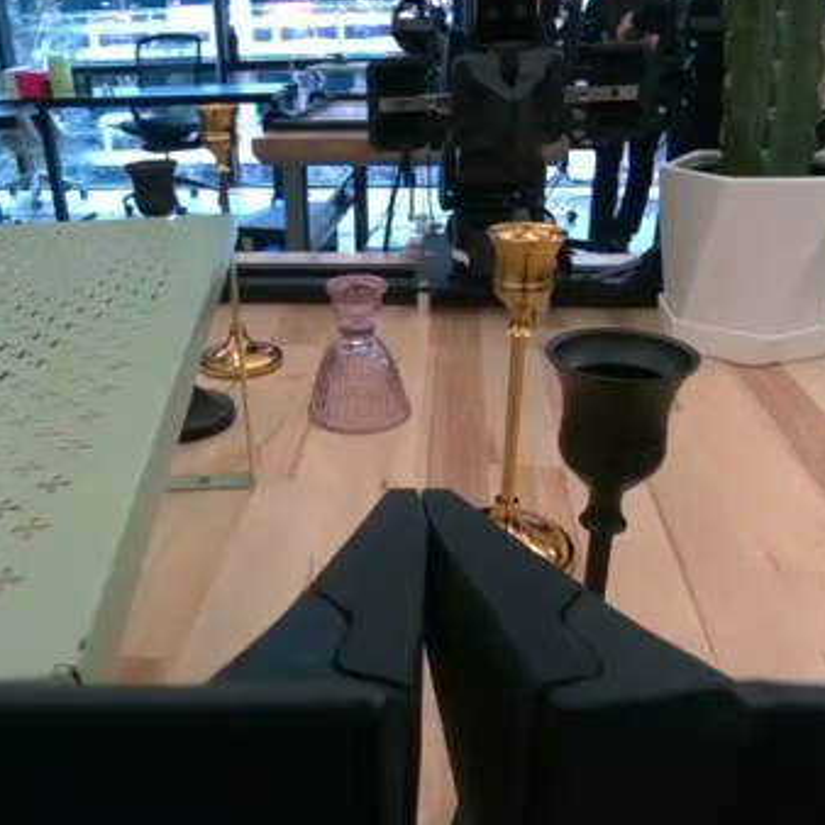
Relative to my fingers, the tall gold holder at pixel (x=528, y=242) is on my right.
The remaining forward travel before the fingers are even with the tall gold holder at pixel (x=528, y=242) is 238 mm.
